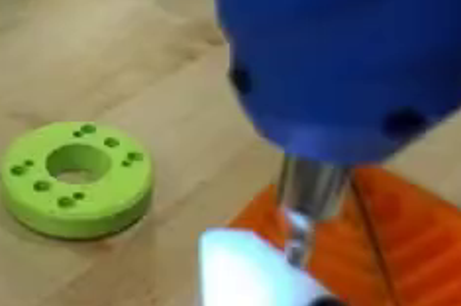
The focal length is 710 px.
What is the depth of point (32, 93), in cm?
50.5
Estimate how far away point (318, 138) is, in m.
0.099
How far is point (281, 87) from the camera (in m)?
0.097
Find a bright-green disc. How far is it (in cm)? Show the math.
Location: (77, 165)
Endpoints: (0, 180), (152, 180)
Apparent span = 152 - 0 = 152 px
Physical span ≈ 8.5 cm
Distance = focal length × physical span / apparent span = 710 × 8.5 / 152 = 39.7 cm
